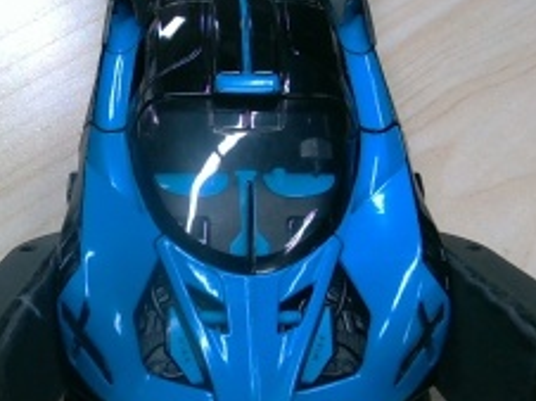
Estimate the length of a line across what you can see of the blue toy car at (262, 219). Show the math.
Actual span ≈ 5.9 cm
Edge pixels: (67, 219), (430, 219)
Apparent span = 430 − 67 = 363 px
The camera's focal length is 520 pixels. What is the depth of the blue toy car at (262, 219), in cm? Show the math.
Distance from the camera = focal length × actual span / apparent span = 520 × 5.9 / 363 = 8.5 cm
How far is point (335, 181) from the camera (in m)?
0.08
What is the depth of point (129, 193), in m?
0.08
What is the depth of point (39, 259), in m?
0.08
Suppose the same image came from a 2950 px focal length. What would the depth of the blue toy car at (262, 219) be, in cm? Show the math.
Distance from the camera = focal length × actual span / apparent span = 2950 × 5.9 / 363 = 47.9 cm
